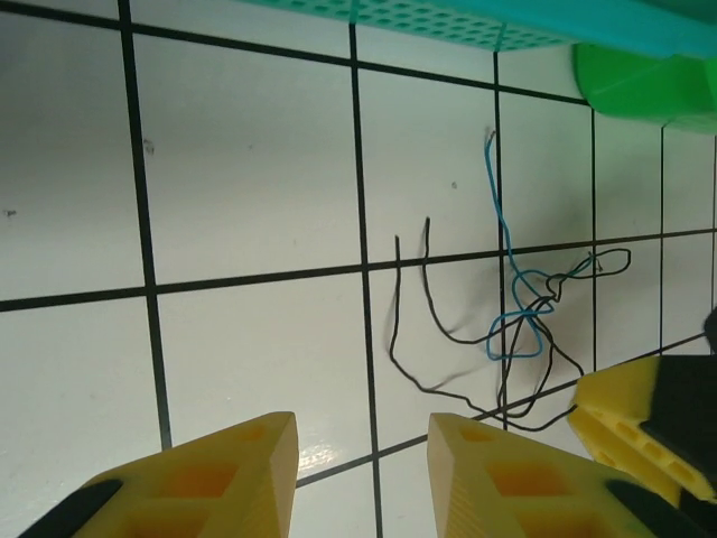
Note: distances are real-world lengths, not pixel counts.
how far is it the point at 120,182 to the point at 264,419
12.5 centimeters
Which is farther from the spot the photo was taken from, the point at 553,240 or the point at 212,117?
the point at 553,240
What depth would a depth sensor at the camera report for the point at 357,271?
22.2 centimeters
